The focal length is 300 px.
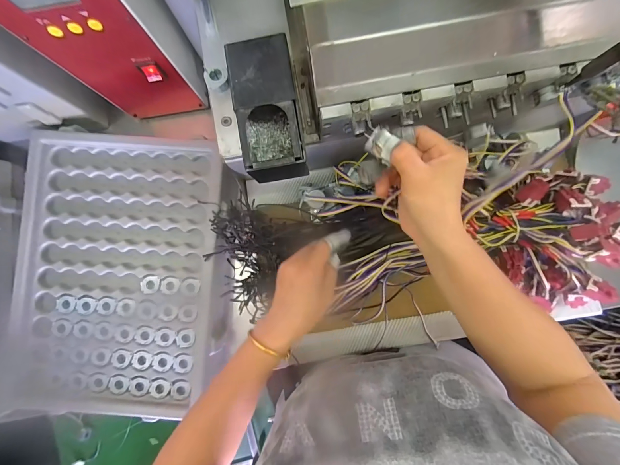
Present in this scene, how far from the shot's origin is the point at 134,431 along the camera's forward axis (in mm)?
744

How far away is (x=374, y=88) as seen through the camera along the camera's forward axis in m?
0.257

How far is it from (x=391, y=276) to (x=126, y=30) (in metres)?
0.409

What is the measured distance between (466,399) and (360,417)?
0.077 m

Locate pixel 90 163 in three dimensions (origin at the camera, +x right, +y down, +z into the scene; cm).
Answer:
(-33.4, -10.5, 45.2)

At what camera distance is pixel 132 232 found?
446mm

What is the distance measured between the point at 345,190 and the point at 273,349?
0.704 ft

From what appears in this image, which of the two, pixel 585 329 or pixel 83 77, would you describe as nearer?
pixel 83 77

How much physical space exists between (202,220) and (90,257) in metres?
0.179

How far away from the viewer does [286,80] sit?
25.1cm

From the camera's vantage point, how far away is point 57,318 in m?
0.433

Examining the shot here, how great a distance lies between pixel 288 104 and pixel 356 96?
6.0cm

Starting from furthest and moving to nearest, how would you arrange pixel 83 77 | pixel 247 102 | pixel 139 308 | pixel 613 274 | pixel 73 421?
pixel 73 421
pixel 613 274
pixel 139 308
pixel 83 77
pixel 247 102

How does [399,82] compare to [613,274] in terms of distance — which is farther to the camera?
[613,274]

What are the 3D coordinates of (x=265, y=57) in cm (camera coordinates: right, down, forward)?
(-3.8, -14.9, 25.4)

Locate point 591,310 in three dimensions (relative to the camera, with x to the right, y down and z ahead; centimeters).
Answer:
(36.2, 10.1, 38.2)

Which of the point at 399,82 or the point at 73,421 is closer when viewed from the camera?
the point at 399,82

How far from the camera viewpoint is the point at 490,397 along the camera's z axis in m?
0.219

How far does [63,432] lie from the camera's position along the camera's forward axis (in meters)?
0.713

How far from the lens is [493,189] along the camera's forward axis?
11.76 inches

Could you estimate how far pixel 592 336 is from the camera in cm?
56.5

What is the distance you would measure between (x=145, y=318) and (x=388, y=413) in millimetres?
365

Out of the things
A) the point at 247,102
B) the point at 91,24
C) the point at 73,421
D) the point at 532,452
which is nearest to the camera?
the point at 532,452
